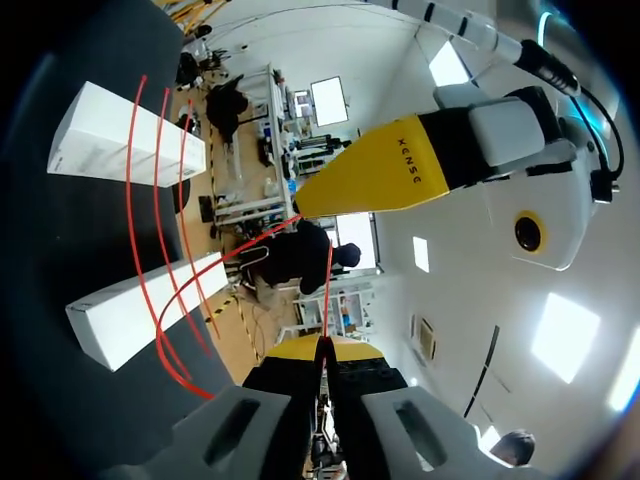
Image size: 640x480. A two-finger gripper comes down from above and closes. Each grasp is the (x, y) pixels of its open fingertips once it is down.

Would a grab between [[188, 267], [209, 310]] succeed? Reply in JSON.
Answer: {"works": true}

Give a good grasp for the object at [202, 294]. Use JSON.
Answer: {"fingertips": [[174, 266], [194, 297]]}

